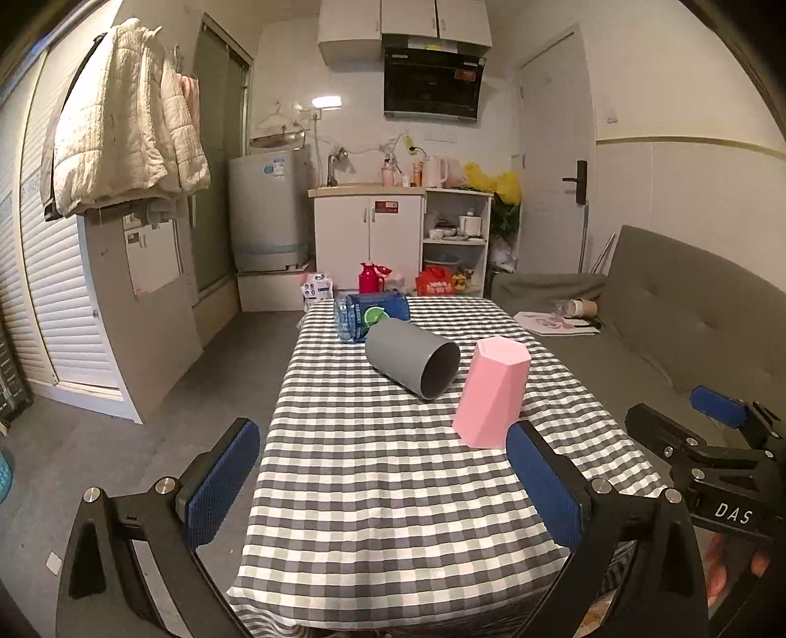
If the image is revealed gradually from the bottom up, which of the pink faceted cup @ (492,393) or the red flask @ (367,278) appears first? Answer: The pink faceted cup.
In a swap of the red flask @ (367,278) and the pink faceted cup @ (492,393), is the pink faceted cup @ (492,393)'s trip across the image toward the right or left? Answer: Left.
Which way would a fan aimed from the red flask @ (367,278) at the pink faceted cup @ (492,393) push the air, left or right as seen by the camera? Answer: Right.
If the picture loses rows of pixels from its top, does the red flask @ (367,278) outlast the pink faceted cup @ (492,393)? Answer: No.
